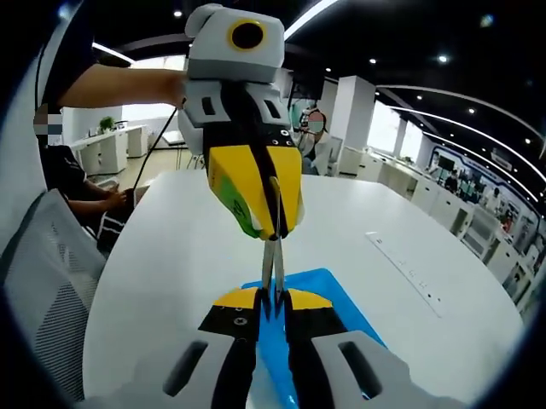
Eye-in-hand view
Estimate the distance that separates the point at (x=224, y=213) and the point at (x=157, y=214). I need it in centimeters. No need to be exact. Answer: 16 centimeters.
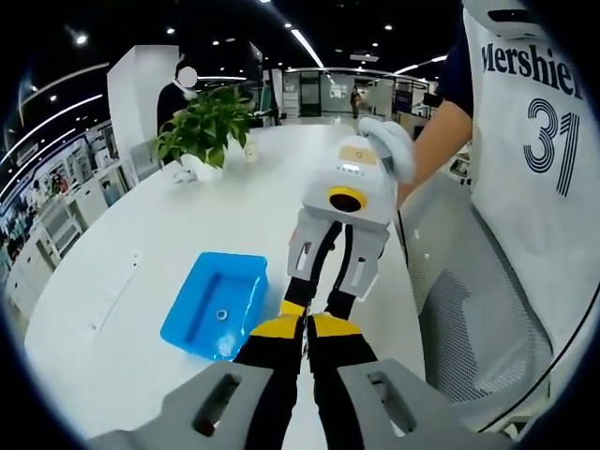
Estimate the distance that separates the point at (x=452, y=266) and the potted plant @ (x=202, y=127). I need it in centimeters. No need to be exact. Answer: 72 centimeters.
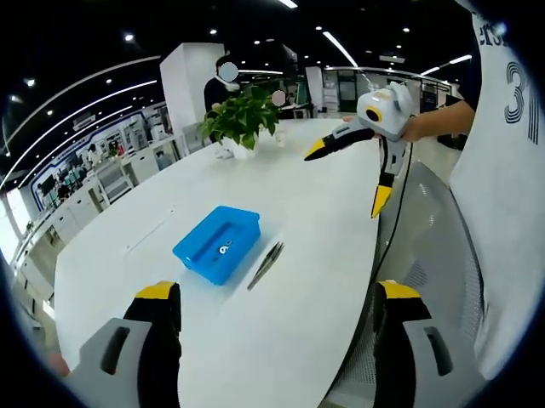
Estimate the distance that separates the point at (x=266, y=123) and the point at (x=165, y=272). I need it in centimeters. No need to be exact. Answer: 66 centimeters.
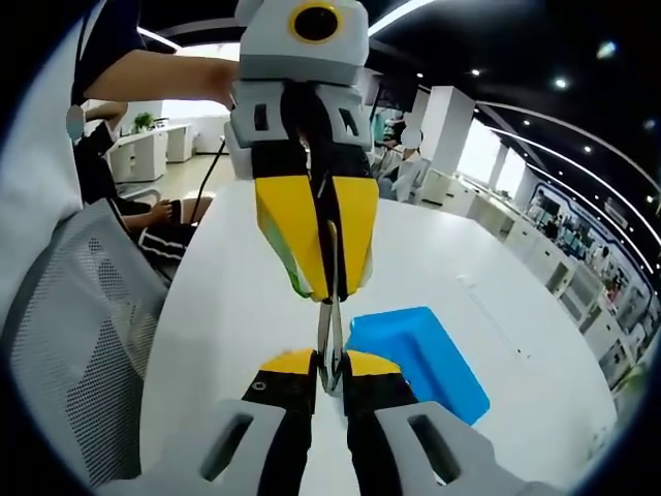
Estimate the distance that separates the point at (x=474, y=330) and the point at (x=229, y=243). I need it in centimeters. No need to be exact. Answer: 48 centimeters.
